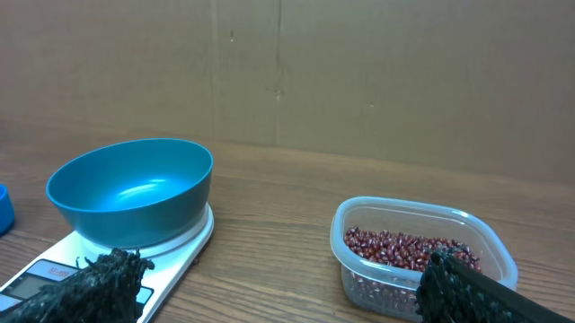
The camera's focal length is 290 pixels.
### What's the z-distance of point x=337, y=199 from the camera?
Seen from the camera, point x=337, y=199 lies at a depth of 0.469 meters.

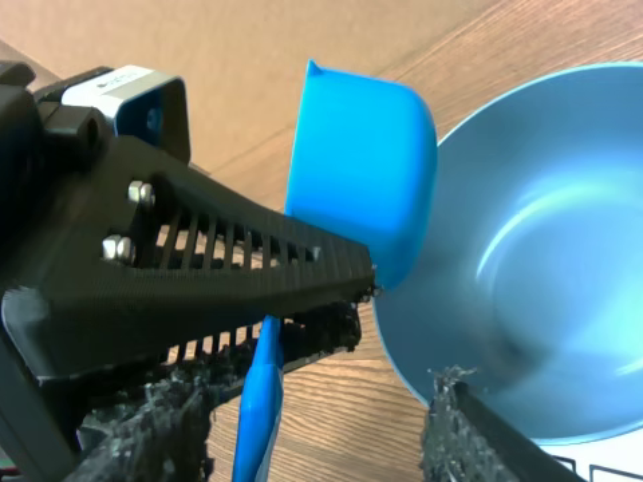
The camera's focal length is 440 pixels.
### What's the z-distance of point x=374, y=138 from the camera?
Seen from the camera, point x=374, y=138 lies at a depth of 0.132 meters.

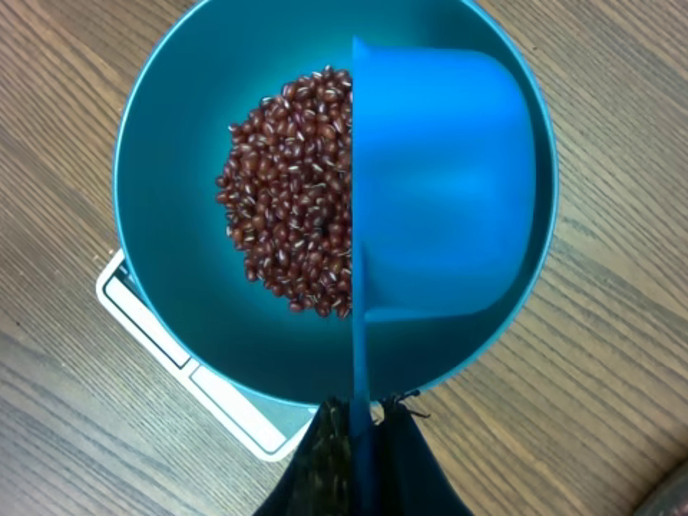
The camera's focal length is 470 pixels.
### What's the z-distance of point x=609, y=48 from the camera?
Seen from the camera, point x=609, y=48 lies at a depth of 0.248 meters.

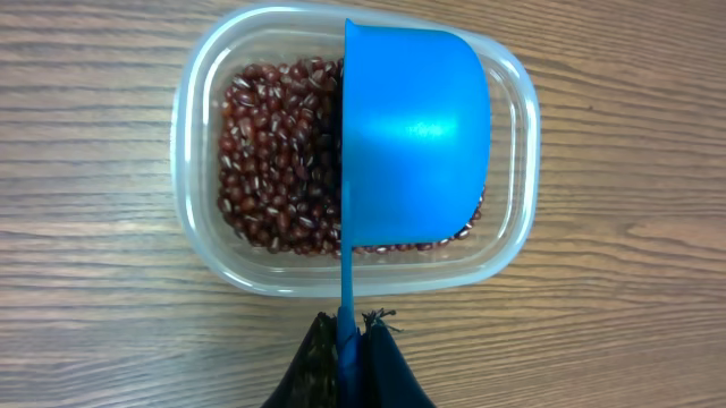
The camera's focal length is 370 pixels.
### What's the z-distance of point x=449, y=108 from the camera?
Seen from the camera, point x=449, y=108 lies at a depth of 0.112 meters.

